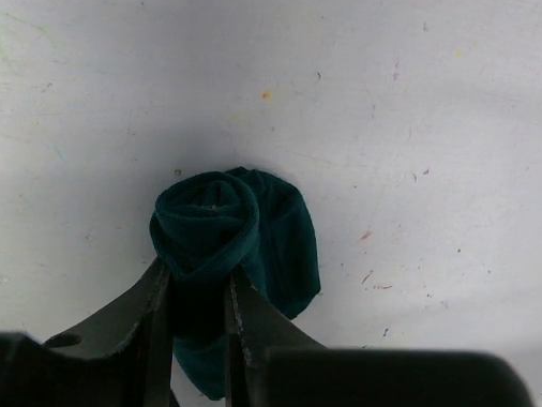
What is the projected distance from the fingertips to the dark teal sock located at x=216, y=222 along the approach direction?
Approx. 0.5 centimeters.

